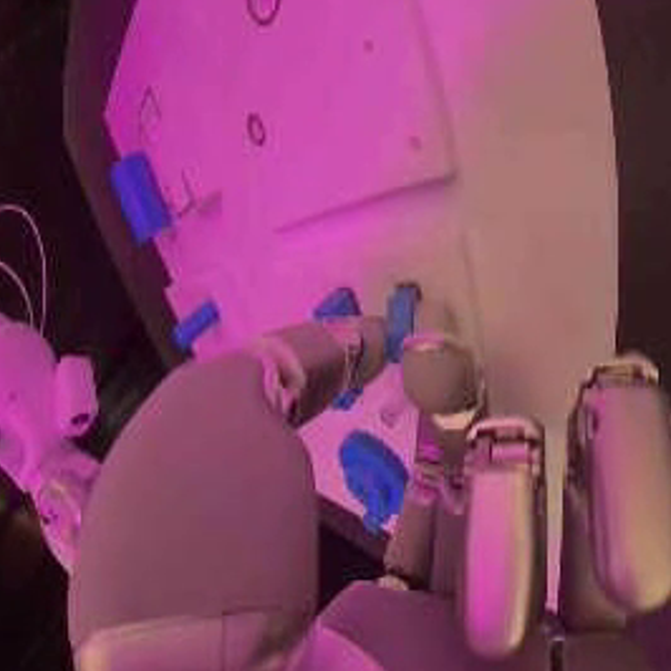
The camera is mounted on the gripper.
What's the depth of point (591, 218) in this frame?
Close to 8.6 centimetres.

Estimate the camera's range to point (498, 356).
13.0 centimetres or so.

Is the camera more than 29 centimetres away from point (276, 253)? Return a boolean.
False

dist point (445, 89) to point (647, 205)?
Just about 7.0 centimetres.

